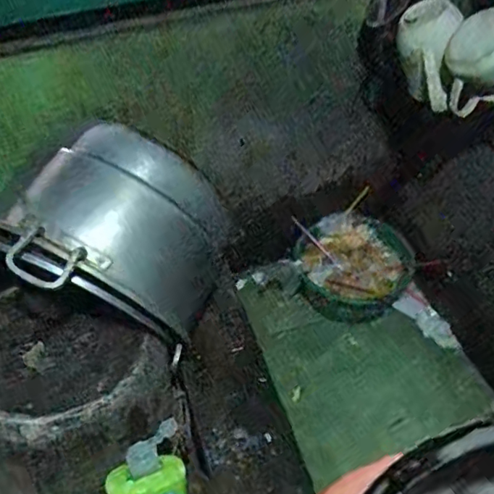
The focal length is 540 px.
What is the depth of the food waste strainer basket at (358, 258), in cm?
108.2
